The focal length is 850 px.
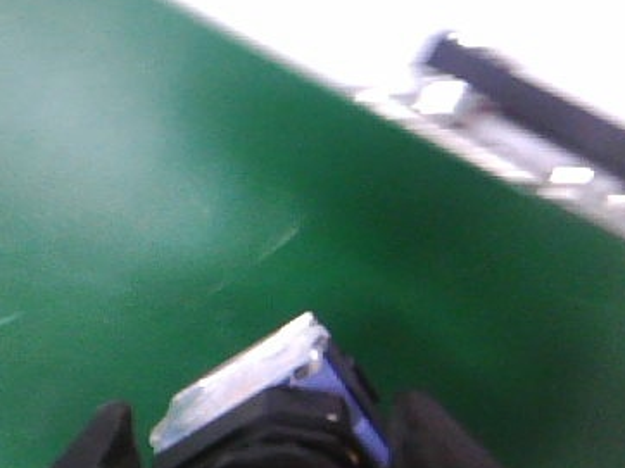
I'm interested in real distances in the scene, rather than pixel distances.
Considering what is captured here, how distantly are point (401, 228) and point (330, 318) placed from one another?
27mm

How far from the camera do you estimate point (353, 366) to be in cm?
14.5

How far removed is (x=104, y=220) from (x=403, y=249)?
2.80 inches

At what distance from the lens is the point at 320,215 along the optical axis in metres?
0.20

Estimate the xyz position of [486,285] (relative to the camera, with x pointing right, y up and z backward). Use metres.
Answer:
(0.041, -0.012, -0.206)

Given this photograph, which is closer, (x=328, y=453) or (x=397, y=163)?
(x=328, y=453)

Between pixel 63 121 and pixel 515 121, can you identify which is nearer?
pixel 63 121

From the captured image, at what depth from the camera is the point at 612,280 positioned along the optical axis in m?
0.21

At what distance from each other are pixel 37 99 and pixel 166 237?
0.143 ft

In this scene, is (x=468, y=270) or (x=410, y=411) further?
(x=468, y=270)

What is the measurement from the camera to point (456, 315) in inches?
8.15

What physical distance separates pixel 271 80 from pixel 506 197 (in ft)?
0.20

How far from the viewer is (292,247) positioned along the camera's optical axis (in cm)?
20.2

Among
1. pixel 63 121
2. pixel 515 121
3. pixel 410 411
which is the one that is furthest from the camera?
pixel 515 121

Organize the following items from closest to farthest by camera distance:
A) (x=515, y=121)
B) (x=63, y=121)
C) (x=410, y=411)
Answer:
(x=410, y=411), (x=63, y=121), (x=515, y=121)

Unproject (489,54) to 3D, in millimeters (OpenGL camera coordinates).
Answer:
(45, 46, -223)

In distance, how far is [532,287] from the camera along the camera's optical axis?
0.21 meters

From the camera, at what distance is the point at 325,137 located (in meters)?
0.20

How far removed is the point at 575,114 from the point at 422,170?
0.149ft

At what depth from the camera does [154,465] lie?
4.75 inches

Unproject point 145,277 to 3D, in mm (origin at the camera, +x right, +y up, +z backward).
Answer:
(-40, -10, -201)

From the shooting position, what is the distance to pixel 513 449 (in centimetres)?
21.4
